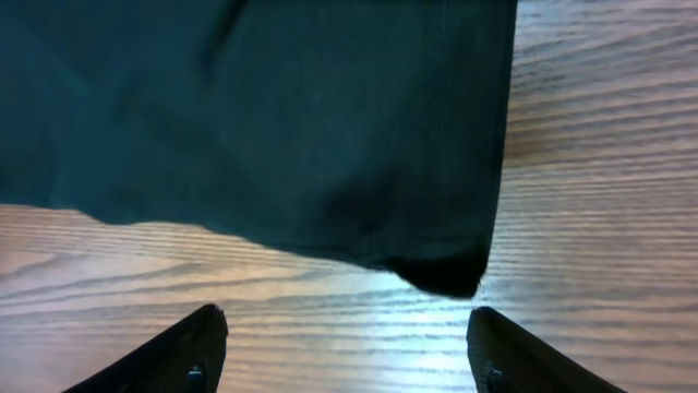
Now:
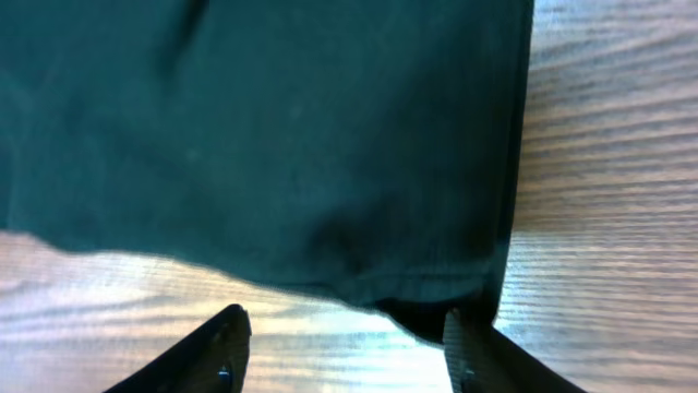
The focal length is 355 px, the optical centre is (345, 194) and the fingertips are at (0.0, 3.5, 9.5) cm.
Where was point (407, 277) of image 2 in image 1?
[412, 238]
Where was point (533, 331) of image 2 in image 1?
[516, 285]
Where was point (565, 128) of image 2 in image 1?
[541, 112]
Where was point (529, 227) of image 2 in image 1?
[511, 194]
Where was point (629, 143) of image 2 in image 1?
[592, 124]
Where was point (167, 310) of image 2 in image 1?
[193, 277]
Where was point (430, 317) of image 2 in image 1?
[432, 271]
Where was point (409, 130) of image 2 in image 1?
[414, 113]
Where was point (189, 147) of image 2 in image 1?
[221, 129]
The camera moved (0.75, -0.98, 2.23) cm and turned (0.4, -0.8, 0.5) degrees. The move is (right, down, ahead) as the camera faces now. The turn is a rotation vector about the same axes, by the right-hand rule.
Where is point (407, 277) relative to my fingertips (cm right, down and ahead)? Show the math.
In image 1: (412, 238)
Lens distortion: small
Without the rotation = (412, 238) rotated by (-0.4, 0.8, -0.5) degrees = (418, 240)
Disparity in y = 240 - 277 = -37 px
Pixels from centre = 240 - 194 = 46 px
Depth = (focal length * move down - pixels from centre * move ahead) / disparity = (355 * (-0.98) - 46 * 2.23) / (-37) = (-347.9 - 102.58) / (-37) = -450.48 / (-37) = 12.2 cm
Right of the camera = (x - centre x) * depth / focal length = (407 - 345) * 12.2 / 355 = 2.1 cm
Down from the camera = (y - centre y) * depth / focal length = (277 - 194) * 12.2 / 355 = 2.9 cm
Offset = (right, down, depth) - fingertips = (2.1, 2.9, 12.2) - (0.0, 3.5, 9.5) = (2.1, -0.6, 2.7) cm
If I closed now, would that point be between the fingertips? no
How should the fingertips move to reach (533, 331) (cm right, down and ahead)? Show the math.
In image 1: (516, 285)
Lens distortion: small
Without the rotation = (516, 285) rotated by (-0.4, 0.8, -0.5) degrees = (523, 287)
Disparity in y = 287 - 331 = -44 px
Pixels from centre = 287 - 194 = 93 px
Depth = (focal length * move down - pixels from centre * move ahead) / disparity = (355 * (-0.98) - 93 * 2.23) / (-44) = (-347.9 - 207.39) / (-44) = -555.29 / (-44) = 12.6 cm
Right of the camera = (x - centre x) * depth / focal length = (533 - 345) * 12.6 / 355 = 6.7 cm
Down from the camera = (y - centre y) * depth / focal length = (331 - 194) * 12.6 / 355 = 4.9 cm
Offset = (right, down, depth) - fingertips = (6.7, 4.9, 12.6) - (0.0, 3.5, 9.5) = (6.7, 1.4, 3.1) cm
If I closed now, would that point be between the fingertips? no
